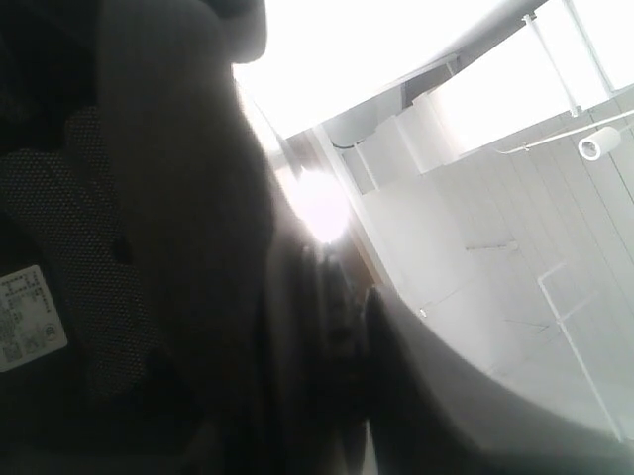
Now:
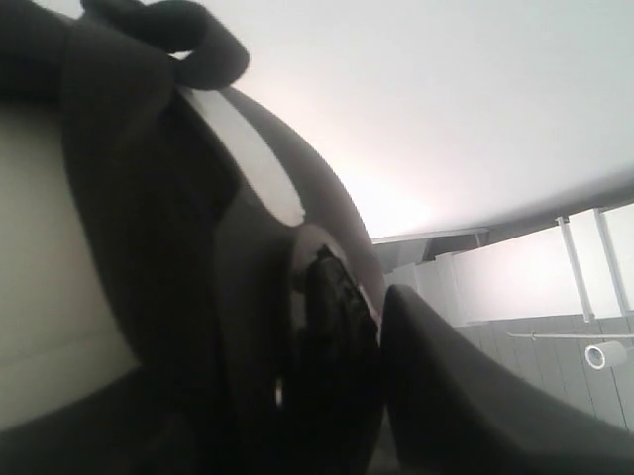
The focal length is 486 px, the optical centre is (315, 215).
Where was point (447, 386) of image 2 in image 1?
on the gripper
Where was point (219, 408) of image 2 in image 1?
on the gripper
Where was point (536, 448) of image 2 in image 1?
on the gripper
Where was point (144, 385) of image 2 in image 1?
on the gripper
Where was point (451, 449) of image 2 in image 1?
on the gripper
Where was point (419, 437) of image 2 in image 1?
on the gripper
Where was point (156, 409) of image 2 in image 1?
on the gripper
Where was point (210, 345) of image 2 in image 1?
on the gripper
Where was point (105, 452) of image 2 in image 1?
on the gripper
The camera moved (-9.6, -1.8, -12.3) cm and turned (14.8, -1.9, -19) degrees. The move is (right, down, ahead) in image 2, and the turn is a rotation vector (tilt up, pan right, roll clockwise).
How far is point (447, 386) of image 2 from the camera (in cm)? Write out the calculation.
Same point in image 1: it moves with the camera, so can't triangulate
Depth: about 7.4 cm
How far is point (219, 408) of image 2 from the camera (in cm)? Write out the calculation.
Same point in image 1: it moves with the camera, so can't triangulate
Depth: about 7.5 cm
